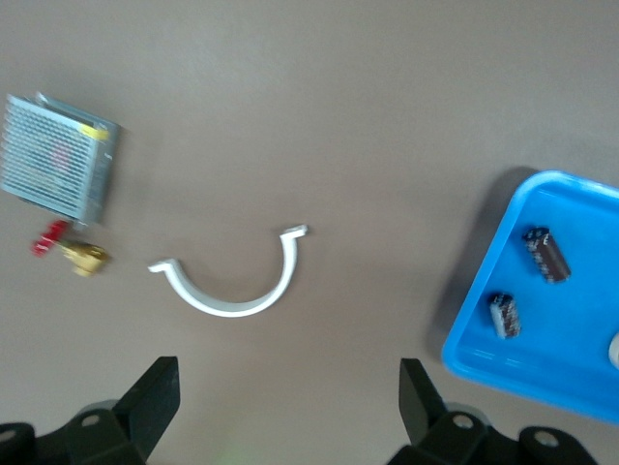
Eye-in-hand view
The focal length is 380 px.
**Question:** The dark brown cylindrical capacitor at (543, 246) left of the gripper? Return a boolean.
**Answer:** false

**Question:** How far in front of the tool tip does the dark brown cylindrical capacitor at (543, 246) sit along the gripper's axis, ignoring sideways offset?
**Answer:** 9.9 inches

